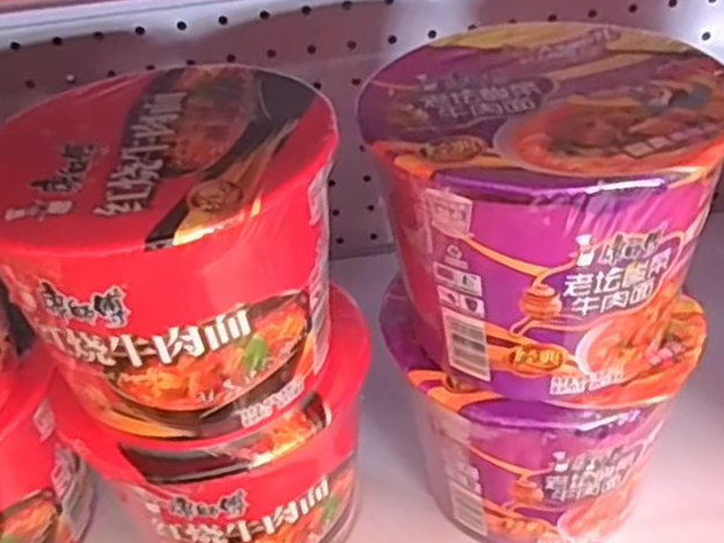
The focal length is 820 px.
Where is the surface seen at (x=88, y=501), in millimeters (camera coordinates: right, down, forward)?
(-138, 116, 414)

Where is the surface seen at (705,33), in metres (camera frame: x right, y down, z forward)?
(0.217, -0.150, 0.513)

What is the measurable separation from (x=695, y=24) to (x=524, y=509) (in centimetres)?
33.2

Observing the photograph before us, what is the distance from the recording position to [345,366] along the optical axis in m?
0.35

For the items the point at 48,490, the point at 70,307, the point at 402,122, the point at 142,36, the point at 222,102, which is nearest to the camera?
the point at 70,307

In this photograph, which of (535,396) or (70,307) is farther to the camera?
(535,396)

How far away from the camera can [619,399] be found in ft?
1.04

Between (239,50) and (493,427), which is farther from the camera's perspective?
(239,50)

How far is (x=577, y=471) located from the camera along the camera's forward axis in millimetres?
329

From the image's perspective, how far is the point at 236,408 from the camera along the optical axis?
0.30 metres

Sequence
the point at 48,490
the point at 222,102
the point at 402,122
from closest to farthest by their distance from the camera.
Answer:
1. the point at 402,122
2. the point at 222,102
3. the point at 48,490

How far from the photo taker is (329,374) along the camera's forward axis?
1.130 ft

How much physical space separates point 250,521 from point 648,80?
23.0cm

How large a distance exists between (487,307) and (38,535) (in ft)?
0.77

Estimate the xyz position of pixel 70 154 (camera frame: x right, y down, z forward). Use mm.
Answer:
(-104, -42, 290)

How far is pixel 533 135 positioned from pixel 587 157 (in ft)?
0.07

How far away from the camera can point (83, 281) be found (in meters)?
0.25

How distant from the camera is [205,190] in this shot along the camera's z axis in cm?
26.3

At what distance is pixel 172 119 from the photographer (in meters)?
0.31

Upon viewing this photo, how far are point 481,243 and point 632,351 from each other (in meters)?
0.08

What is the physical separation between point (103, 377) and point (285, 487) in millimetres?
88

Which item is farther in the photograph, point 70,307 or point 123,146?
point 123,146

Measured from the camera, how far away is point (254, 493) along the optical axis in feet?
1.05
